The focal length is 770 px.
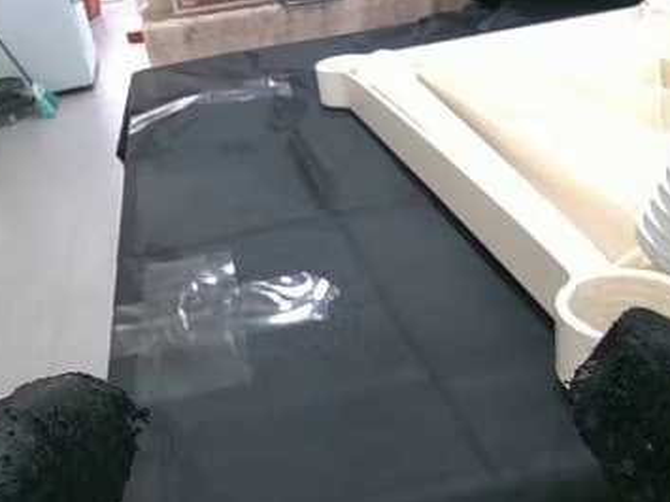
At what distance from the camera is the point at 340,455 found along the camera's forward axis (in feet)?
1.009

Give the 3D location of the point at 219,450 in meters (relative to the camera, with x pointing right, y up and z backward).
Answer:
(-0.048, -0.083, -0.316)

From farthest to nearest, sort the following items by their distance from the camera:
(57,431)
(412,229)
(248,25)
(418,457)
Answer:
(248,25) > (412,229) > (418,457) > (57,431)

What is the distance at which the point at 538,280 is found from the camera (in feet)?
1.250

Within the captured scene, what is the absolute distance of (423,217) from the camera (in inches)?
19.70

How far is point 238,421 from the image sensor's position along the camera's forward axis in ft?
1.091

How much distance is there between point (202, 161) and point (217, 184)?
2.28 inches

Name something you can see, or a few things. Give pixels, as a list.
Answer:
- crumpled clear plastic bag [231,302]

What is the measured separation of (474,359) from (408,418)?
0.051 metres

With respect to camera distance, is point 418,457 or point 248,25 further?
point 248,25

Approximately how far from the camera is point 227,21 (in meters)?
1.313

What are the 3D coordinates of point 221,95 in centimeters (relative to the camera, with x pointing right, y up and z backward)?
(-11.5, 15.8, -81.4)

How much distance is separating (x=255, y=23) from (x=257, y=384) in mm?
1062

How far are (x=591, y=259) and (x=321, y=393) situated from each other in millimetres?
136

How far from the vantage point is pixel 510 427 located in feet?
1.031

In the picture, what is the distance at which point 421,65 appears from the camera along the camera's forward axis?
709mm

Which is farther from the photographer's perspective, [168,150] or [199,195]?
[168,150]

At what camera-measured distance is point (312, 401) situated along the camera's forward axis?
342 mm
